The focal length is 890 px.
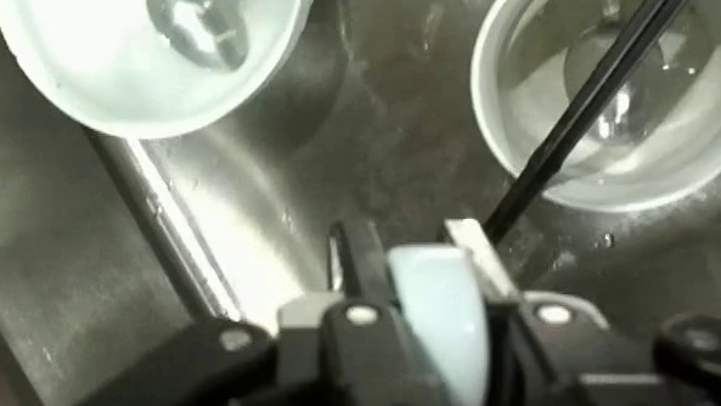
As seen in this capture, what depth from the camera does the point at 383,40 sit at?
464 mm

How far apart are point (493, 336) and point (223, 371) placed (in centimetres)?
4.6

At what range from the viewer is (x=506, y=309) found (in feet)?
0.447

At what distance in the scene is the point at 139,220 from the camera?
49.3 cm

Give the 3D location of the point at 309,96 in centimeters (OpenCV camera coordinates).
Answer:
(-2.8, -5.7, 47.9)

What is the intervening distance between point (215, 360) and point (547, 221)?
0.363 m

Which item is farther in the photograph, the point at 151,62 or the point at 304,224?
the point at 304,224

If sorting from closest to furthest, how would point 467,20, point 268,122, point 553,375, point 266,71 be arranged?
1. point 553,375
2. point 266,71
3. point 467,20
4. point 268,122

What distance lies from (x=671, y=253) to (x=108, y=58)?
0.961 feet

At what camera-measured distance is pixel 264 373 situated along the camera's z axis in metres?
0.117

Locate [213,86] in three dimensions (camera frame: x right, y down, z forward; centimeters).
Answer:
(-7.4, -5.9, 44.3)

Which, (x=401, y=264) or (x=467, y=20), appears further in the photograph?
(x=467, y=20)

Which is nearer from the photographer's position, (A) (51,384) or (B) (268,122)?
(A) (51,384)

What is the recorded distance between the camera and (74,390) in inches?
15.55

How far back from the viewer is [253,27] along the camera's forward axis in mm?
439

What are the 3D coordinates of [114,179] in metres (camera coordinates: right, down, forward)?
(-0.139, -0.013, 0.491)

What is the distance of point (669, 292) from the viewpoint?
448 mm

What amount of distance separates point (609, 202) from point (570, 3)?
0.323ft

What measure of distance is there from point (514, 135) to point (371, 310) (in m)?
0.288

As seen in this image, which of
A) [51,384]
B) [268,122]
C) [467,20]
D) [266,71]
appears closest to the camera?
[51,384]

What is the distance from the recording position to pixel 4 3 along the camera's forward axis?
1.406 ft

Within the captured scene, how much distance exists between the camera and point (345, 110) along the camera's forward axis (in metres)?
0.476
